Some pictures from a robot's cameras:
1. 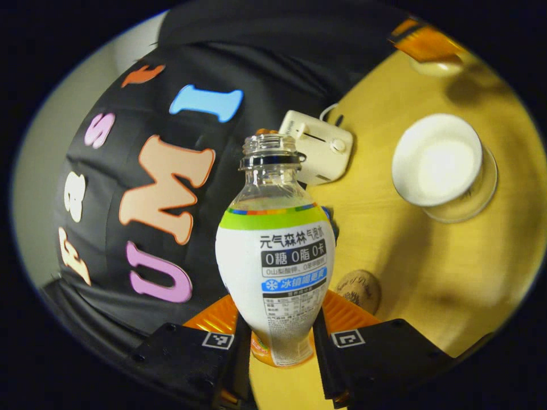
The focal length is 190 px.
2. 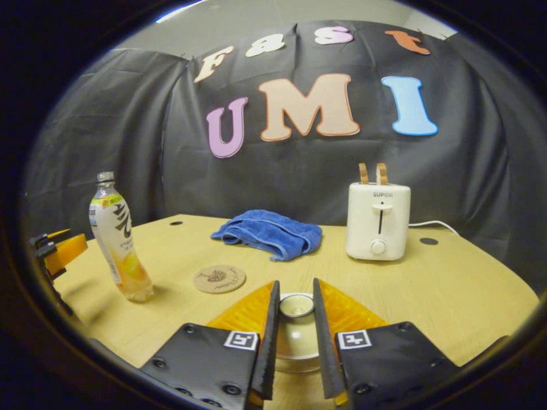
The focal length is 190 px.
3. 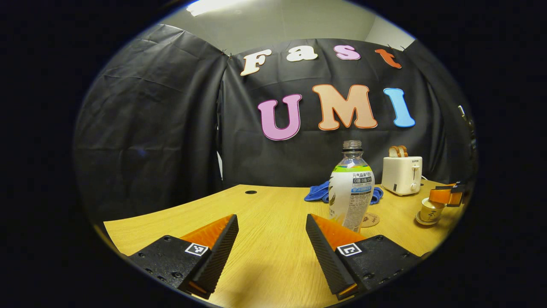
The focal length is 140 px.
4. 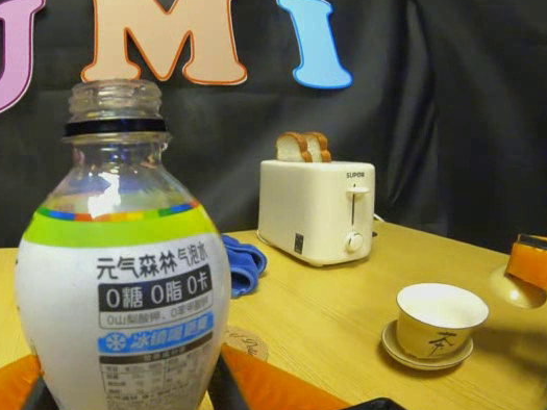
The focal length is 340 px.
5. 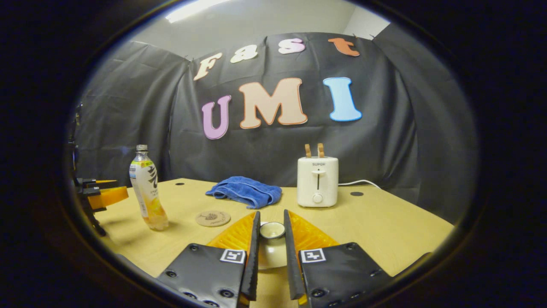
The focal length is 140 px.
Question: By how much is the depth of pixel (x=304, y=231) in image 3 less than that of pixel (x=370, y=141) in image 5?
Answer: 31.5cm

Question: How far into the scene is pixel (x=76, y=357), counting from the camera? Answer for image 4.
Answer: ~7.1cm

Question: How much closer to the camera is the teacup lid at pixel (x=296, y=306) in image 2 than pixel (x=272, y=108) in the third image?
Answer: 76.8cm

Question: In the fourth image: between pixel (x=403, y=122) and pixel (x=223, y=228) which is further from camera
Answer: pixel (x=403, y=122)

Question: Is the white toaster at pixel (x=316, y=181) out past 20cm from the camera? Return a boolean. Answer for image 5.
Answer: true

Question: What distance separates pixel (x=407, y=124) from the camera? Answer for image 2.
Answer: ~46.6cm

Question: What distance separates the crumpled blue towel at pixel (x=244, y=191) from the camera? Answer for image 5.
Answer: ~46.2cm

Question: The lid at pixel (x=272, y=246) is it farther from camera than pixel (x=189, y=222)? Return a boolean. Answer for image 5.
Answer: false

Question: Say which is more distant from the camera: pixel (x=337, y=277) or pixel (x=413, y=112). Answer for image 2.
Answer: pixel (x=413, y=112)

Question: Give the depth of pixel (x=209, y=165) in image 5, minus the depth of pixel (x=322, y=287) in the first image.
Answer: 82.6cm

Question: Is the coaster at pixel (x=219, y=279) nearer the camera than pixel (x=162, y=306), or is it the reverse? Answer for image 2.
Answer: pixel (x=162, y=306)

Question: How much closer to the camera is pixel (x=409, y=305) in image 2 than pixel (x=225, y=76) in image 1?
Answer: 41.8cm

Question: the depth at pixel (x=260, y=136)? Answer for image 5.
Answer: ~78.4cm

